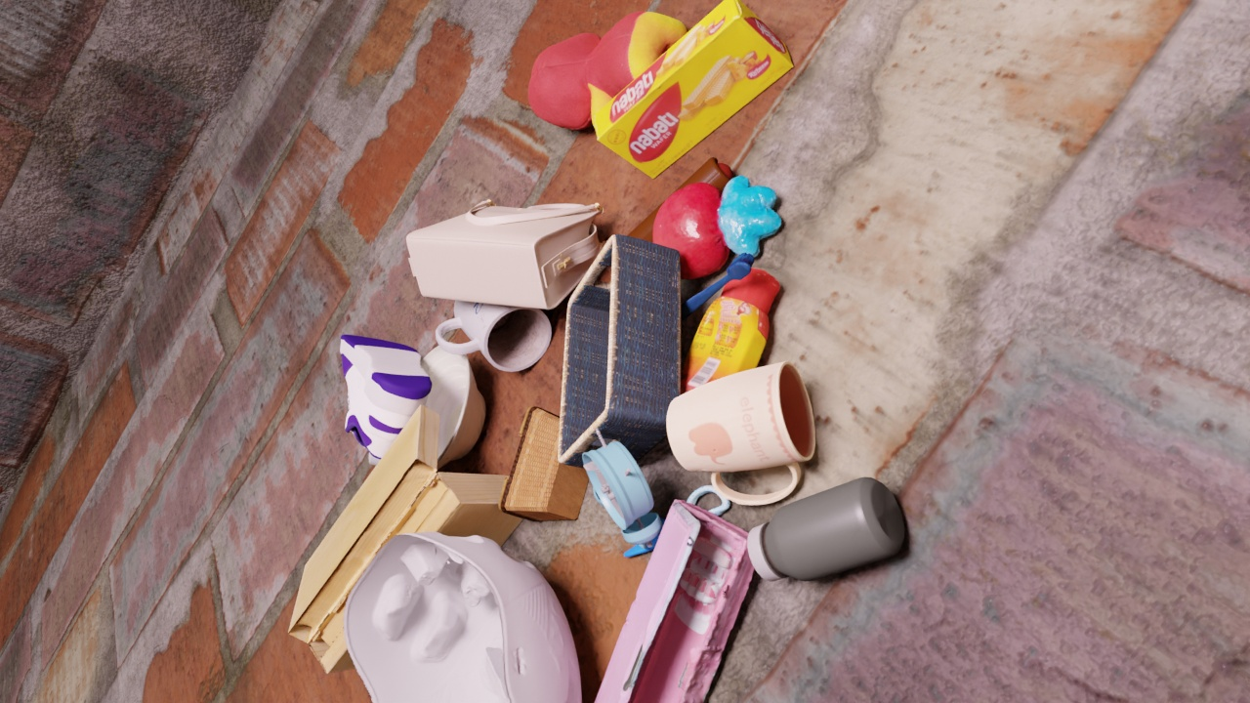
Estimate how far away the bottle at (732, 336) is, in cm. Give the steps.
Endpoints: (769, 274), (685, 390)
Physical size ≈ 13.0 cm
Size in the image = sqrt((769 - 685)^2 + (390 - 274)^2) = 143 px
Focal length ≈ 900 px
Depth = focal length * physical size / size in the image = 900 * 13.0 / 143 = 81.8 cm
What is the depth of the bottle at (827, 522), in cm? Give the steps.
Endpoints: (749, 559), (902, 508)
Physical size ≈ 11.9 cm
Size in the image = sqrt((902 - 749)^2 + (559 - 508)^2) = 161 px
Depth = focal length * physical size / size in the image = 900 * 11.9 / 161 = 66.5 cm
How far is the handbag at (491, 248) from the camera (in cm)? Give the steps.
Endpoints: (405, 240), (599, 248)
Physical size ≈ 22.1 cm
Size in the image = sqrt((599 - 405)^2 + (248 - 240)^2) = 194 px
Depth = focal length * physical size / size in the image = 900 * 22.1 / 194 = 102.5 cm
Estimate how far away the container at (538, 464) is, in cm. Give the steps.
Endpoints: (556, 415), (526, 519)
Physical size ≈ 11.0 cm
Size in the image = sqrt((556 - 526)^2 + (519 - 415)^2) = 108 px
Depth = focal length * physical size / size in the image = 900 * 11.0 / 108 = 91.7 cm
